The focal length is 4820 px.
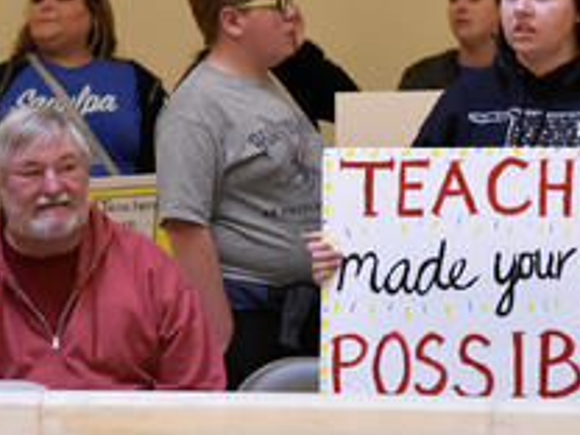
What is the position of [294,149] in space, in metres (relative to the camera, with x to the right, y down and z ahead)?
(0.01, -0.17, 11.96)

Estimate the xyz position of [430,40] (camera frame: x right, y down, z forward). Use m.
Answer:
(0.57, -0.71, 19.45)

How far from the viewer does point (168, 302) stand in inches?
397

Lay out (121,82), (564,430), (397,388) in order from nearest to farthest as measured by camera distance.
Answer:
(564,430), (397,388), (121,82)

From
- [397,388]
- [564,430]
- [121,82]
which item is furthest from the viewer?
[121,82]

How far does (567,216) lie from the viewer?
9.52 meters

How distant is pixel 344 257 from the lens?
31.6ft

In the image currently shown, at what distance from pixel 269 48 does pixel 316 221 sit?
453 mm

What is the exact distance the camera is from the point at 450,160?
31.4 feet

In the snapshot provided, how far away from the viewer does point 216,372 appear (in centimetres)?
1013

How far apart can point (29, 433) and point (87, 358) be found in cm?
180

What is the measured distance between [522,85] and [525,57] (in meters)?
0.10

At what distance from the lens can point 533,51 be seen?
10.3 m

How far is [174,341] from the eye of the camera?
10.1 metres

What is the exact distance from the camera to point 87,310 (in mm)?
10037

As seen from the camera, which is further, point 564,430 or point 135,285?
point 135,285

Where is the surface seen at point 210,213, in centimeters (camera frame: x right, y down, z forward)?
(-20, -1, 1186)

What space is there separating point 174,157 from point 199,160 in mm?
61

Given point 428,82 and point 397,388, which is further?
point 428,82

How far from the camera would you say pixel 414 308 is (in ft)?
31.4

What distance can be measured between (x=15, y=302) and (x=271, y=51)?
219cm

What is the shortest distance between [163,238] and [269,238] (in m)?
2.03
